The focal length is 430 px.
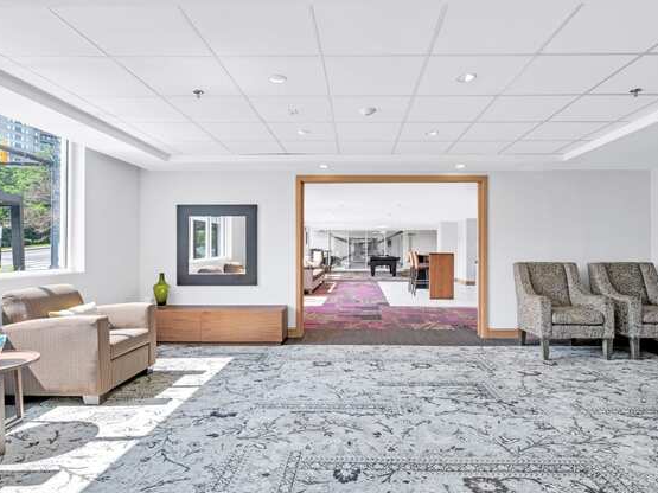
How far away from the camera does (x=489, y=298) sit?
581 centimetres

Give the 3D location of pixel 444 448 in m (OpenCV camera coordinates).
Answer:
(0.71, 1.25, 2.65)

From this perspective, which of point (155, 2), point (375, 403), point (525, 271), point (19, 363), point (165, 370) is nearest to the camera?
point (155, 2)

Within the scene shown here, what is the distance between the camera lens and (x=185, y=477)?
241cm

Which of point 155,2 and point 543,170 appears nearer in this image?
point 155,2

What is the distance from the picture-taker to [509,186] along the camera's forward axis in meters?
5.84

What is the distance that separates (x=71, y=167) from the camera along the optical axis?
4858 millimetres

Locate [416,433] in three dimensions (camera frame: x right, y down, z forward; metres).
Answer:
(0.59, 1.25, 2.87)

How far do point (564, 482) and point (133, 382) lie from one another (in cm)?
357

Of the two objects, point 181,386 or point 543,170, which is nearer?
point 181,386

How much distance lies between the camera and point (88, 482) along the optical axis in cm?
236

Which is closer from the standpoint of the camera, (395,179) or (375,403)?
(375,403)

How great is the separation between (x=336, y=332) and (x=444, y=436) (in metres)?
3.56

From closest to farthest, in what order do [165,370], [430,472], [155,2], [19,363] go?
1. [155,2]
2. [430,472]
3. [19,363]
4. [165,370]

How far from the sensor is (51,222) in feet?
15.3

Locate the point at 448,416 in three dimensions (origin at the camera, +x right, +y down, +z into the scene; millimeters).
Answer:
(882, 1249, 3140)

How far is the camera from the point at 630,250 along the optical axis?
5.69 meters

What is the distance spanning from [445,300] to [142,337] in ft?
23.5

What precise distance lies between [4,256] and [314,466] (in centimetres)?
344

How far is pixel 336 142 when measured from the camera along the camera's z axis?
473 centimetres

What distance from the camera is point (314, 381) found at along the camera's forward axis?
4.06 metres

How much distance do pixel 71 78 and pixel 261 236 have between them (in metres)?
3.22

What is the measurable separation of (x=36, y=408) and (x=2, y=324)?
2.54 feet
